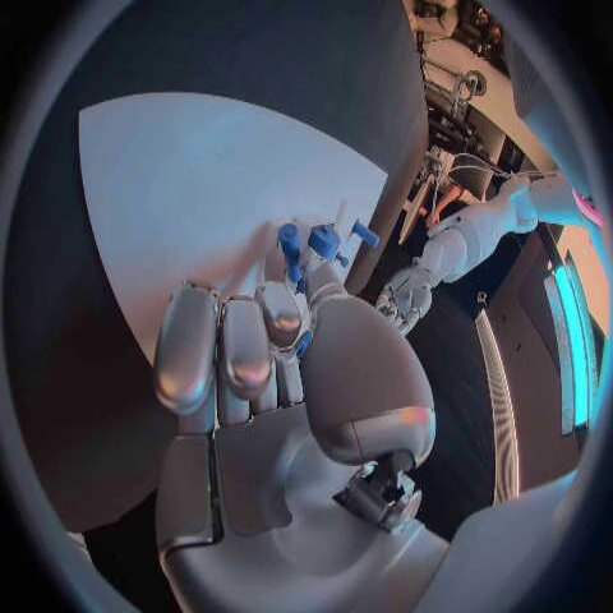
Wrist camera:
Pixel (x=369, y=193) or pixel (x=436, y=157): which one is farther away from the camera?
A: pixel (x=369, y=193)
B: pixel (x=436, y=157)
B
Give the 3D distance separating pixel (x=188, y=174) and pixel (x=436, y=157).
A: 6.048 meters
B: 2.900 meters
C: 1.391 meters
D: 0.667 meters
C
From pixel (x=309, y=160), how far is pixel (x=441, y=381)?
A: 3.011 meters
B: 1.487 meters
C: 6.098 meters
B
